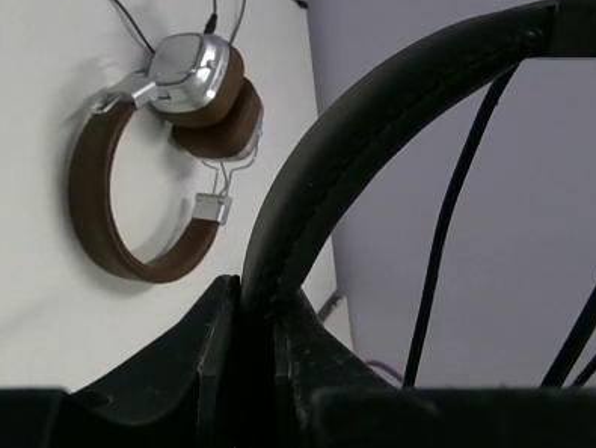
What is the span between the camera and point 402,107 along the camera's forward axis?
0.11 m

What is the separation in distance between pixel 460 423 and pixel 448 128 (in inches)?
31.60

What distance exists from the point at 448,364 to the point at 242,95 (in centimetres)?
58.8

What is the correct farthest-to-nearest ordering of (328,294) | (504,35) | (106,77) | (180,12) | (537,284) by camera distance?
1. (328,294)
2. (537,284)
3. (180,12)
4. (106,77)
5. (504,35)

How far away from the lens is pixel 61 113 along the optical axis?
15.37 inches

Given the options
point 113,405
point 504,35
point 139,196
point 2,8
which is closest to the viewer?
point 113,405

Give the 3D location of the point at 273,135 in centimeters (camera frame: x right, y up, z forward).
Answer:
(-2.9, 10.6, 70.4)

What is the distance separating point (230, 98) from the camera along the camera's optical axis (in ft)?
1.53

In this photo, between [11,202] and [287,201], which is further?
[11,202]

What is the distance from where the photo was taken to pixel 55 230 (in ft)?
1.26

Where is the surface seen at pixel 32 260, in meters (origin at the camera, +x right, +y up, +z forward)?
(-0.168, -0.023, 0.368)

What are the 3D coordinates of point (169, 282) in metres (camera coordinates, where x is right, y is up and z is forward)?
(-0.101, -0.046, 0.460)

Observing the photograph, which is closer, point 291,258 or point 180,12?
point 291,258

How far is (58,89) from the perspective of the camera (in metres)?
0.39

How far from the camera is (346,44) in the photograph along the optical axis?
31.92 inches

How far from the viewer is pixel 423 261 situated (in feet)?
2.86

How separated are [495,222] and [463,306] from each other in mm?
136

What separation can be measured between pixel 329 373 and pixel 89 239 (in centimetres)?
34.8

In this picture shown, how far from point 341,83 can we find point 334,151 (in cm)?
74.5

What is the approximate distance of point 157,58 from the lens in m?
0.46

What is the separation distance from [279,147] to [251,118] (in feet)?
0.74

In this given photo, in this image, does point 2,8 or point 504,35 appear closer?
point 504,35

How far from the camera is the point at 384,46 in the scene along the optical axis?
2.609 feet
